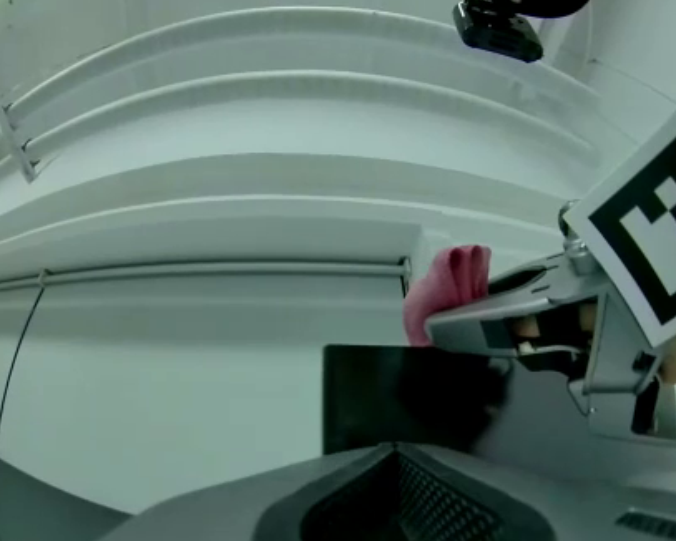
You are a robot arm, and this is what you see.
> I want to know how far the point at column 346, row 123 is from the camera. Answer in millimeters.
903 millimeters.
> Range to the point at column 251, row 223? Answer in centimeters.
86.1 centimeters.
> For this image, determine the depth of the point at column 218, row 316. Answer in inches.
33.3 inches.
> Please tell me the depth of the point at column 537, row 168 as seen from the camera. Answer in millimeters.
973 millimeters.
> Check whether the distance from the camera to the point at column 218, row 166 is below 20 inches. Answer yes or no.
No.
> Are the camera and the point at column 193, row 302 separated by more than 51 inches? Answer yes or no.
No.
